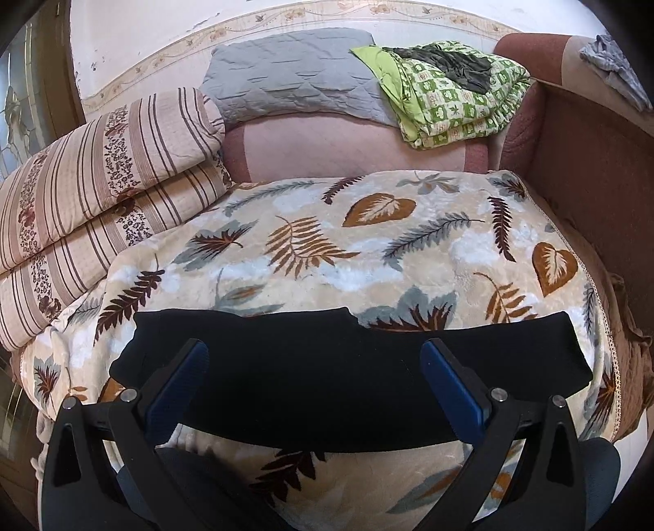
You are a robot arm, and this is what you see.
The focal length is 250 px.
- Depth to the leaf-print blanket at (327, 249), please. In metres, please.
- 0.382 m.
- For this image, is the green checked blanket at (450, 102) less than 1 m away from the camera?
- Yes.
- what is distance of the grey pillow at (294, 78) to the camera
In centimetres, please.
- 51.0 cm.
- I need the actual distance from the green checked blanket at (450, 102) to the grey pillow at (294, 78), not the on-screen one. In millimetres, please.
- 387 mm.
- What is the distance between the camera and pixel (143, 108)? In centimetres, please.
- 39.7 cm.
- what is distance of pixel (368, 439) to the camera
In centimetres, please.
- 18.2 cm.
